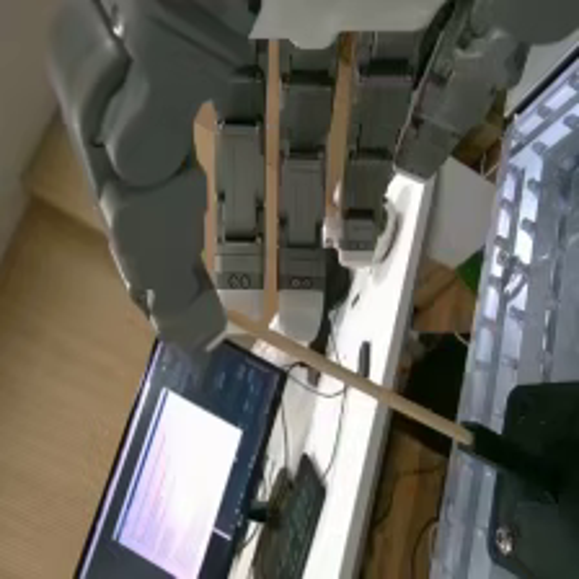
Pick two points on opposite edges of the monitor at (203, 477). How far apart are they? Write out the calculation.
Physical size ~ 33.2 cm
Edge pixels: (119, 448), (255, 495)
Apparent size = sqrt((255 - 119)**2 + (495 - 448)**2) = 144 px
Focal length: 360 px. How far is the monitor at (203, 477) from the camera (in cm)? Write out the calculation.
Distance from the camera = focal length * physical size / apparent size = 360 * 33.2 / 144 = 83.0 cm
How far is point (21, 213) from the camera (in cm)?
246.7
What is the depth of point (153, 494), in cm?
81.3
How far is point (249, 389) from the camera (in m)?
0.85
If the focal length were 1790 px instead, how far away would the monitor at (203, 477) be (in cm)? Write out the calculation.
Distance from the camera = focal length * physical size / apparent size = 1790 * 33.2 / 144 = 412.7 cm
